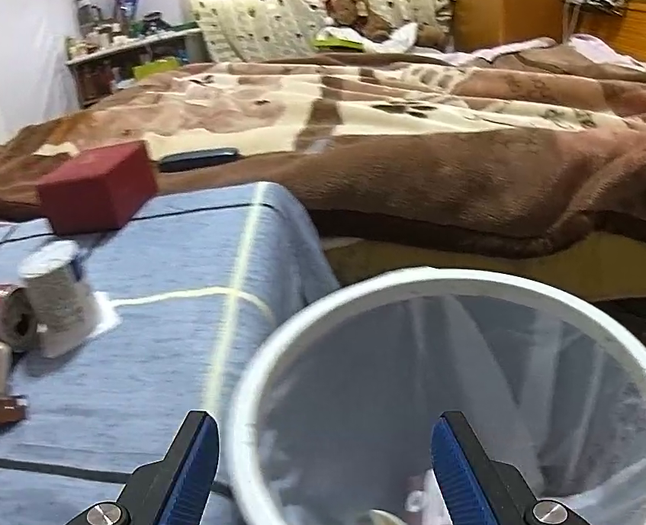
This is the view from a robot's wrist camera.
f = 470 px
Query: What's the camera depth reading for pixel (29,63)?
Result: ~176.5 centimeters
Query: camera to pixel (324,384) distance pls
Result: ~29.0 centimeters
Query: depth of pixel (586,220)
Result: ~61.7 centimeters
